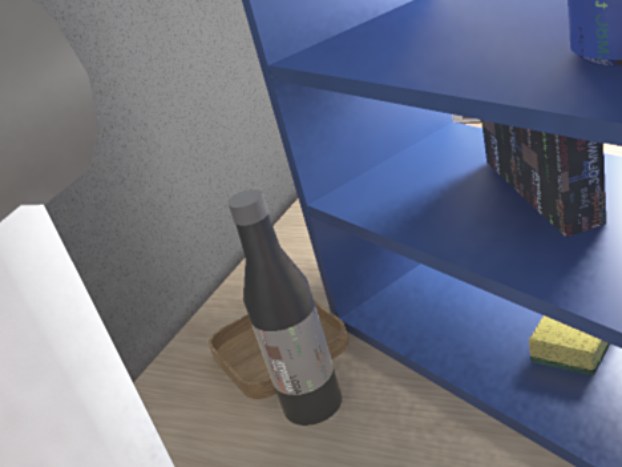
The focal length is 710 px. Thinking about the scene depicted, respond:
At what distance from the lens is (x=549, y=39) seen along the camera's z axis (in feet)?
1.72

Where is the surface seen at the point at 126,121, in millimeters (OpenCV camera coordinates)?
(-221, -134, 869)

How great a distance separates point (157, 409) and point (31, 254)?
52.8 cm

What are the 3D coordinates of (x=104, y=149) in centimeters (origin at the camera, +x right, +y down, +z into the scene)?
(-24.0, -9.7, 83.8)

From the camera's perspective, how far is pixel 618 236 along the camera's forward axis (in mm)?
541

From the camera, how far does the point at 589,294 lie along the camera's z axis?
0.49m

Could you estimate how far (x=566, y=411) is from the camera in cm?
59.2

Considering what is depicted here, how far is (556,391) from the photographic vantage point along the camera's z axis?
2.014 feet

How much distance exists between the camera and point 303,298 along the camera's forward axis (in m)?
0.62

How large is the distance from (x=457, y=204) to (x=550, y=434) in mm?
212

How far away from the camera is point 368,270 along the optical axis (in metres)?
0.79

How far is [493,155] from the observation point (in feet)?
2.20

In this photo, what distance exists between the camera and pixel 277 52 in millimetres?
649

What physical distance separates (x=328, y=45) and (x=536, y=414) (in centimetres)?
37.2

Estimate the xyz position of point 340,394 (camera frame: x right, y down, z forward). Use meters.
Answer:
(0.029, 0.157, 0.689)
